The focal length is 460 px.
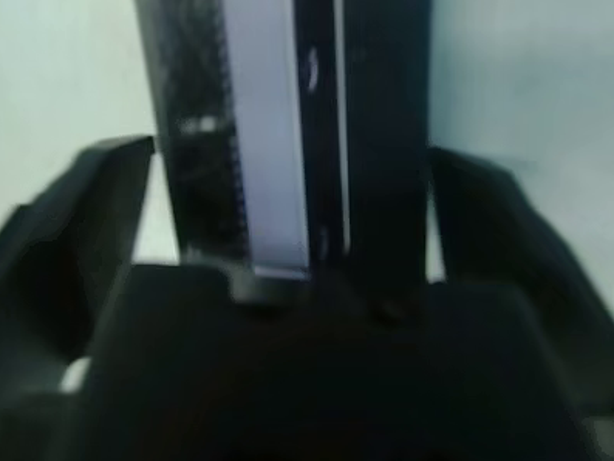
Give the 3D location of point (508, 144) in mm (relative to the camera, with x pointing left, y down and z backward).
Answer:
(-52, -22, -118)

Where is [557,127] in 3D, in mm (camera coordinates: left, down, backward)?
(-63, -26, -115)

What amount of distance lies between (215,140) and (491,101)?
69mm

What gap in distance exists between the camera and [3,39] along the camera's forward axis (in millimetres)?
113

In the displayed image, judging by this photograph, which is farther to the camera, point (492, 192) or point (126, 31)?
point (126, 31)

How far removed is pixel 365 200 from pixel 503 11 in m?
0.06

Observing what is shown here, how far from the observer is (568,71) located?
11.0cm

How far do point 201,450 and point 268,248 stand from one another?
0.06 m

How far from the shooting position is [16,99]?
119 mm

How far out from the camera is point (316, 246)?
100 millimetres

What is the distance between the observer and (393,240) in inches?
4.06

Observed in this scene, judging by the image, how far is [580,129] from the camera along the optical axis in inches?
4.54

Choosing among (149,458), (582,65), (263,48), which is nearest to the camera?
(149,458)

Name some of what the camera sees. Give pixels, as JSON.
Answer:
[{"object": "strip-marked lid", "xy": [263, 47]}]

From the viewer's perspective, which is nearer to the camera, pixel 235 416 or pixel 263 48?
pixel 235 416

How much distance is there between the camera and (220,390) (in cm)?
4.7

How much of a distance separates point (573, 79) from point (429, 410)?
0.324 feet

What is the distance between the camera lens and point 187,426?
0.04 m
